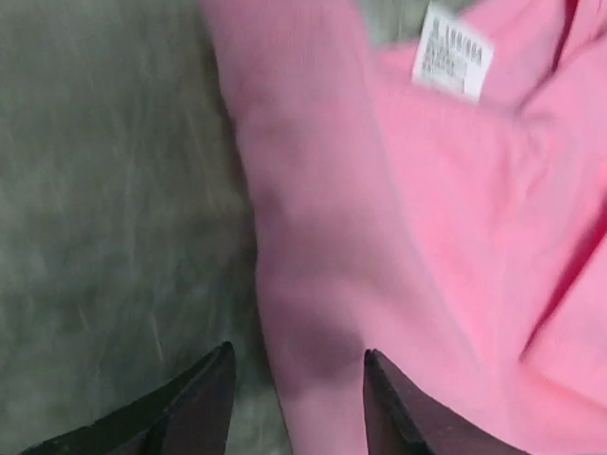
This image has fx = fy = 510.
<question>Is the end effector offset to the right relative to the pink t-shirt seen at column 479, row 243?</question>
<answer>No</answer>
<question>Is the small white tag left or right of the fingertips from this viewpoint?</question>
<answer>Right</answer>
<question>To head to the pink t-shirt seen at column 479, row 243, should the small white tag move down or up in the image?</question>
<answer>Down</answer>
